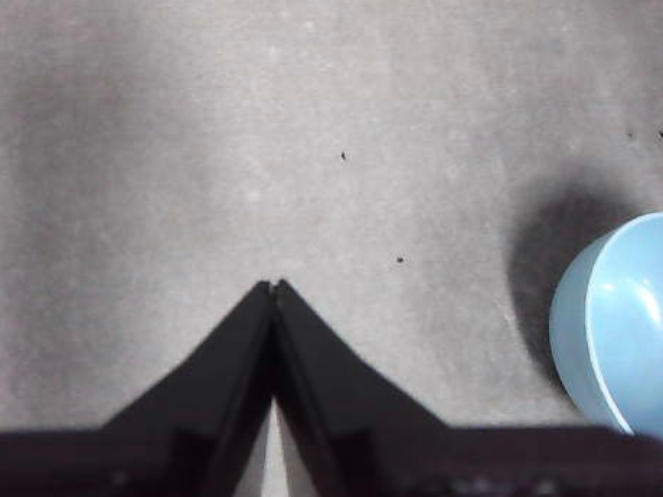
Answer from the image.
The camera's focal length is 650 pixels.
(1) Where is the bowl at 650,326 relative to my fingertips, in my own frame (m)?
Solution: right 0.21 m, down 0.13 m, forward 0.19 m
